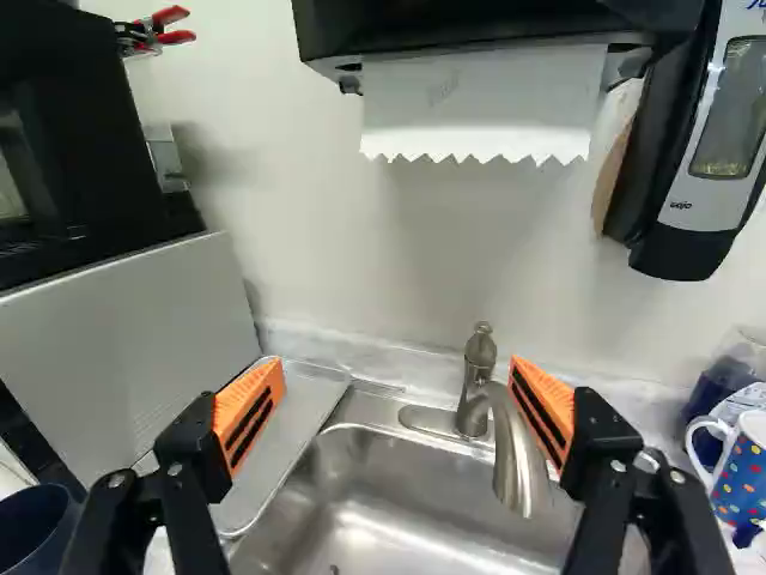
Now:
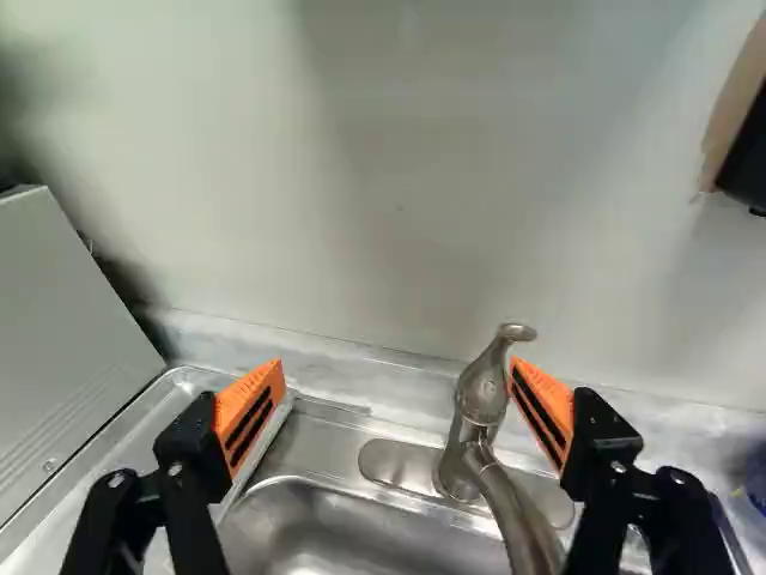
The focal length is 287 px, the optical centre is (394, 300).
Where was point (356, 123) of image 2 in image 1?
[411, 204]
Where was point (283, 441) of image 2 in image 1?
[344, 404]
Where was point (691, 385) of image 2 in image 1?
[626, 363]
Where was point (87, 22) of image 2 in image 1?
[270, 147]
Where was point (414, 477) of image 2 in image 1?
[438, 425]
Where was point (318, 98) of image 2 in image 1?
[392, 192]
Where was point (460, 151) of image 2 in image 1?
[465, 218]
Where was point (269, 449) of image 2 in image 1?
[336, 408]
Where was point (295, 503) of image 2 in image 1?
[353, 446]
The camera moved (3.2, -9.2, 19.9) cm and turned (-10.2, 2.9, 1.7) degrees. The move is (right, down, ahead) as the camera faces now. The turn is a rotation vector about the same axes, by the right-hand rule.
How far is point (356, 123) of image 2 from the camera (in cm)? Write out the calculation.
Match in image 1: (411, 204)
Lens distortion: small
With the camera's turn undone = (411, 204) rotated by (10.2, -2.9, -1.7) degrees = (393, 143)
Parallax in x = 393 - 356 = 37 px
Pixels from centre = 393 - 394 = -1 px
Depth = (focal length * move right - pixels from centre * move ahead) / parallax = (287 * 3.2 - (-1) * 19.9) / 37 = (918.4 - (-19.9)) / 37 = 938.3 / 37 = 25.4 cm
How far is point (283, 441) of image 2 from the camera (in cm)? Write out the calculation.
Match in image 1: (344, 404)
Lens distortion: small
With the camera's turn undone = (344, 404) rotated by (10.2, -2.9, -1.7) degrees = (334, 351)
Parallax in y = 351 - 441 = -90 px
Pixels from centre = 351 - 300 = 51 px
Depth = (focal length * move down - pixels from centre * move ahead) / parallax = (287 * (-9.2) - 51 * 19.9) / (-90) = (-2640.4 - 1014.9) / (-90) = -3655.3 / (-90) = 40.6 cm
